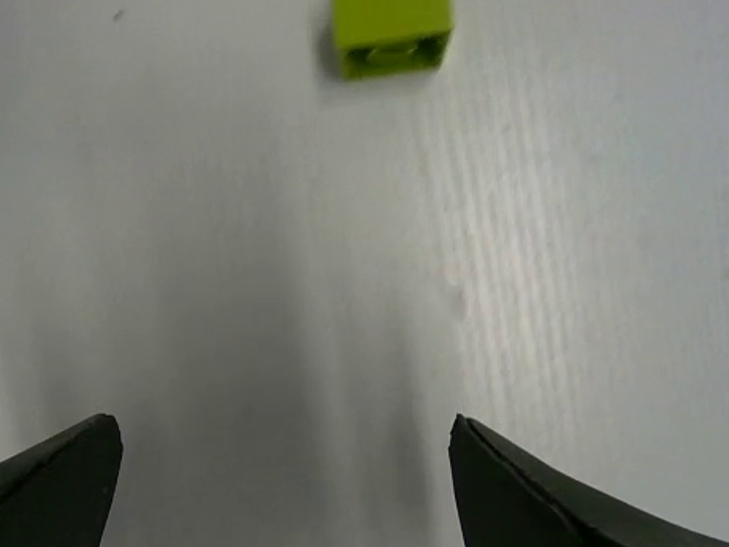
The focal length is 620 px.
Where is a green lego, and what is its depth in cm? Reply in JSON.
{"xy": [392, 16], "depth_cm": 16.5}
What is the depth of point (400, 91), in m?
0.195
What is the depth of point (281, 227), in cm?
20.4
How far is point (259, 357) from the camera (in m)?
0.211
